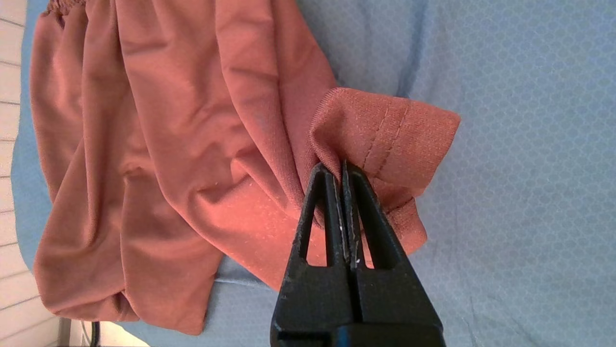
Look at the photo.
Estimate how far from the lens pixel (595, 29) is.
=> 0.195 m from the camera.
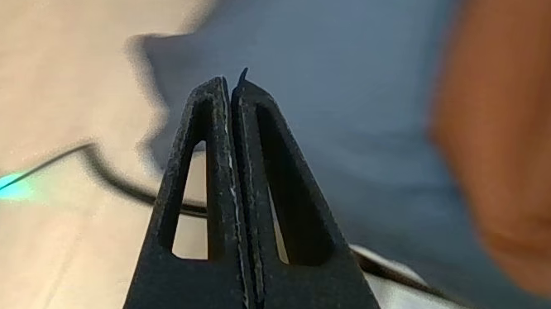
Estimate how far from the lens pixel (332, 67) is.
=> 0.469 m from the camera.
